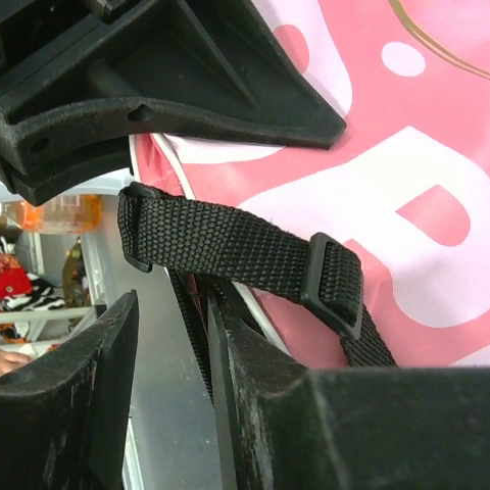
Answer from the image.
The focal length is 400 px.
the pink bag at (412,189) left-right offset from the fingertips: Right 9.2 cm.
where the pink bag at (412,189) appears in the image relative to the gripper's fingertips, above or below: Above.
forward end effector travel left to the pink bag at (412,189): 3.3 cm.
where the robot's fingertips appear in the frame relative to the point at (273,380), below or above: Above.
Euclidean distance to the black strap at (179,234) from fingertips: 4.1 cm.
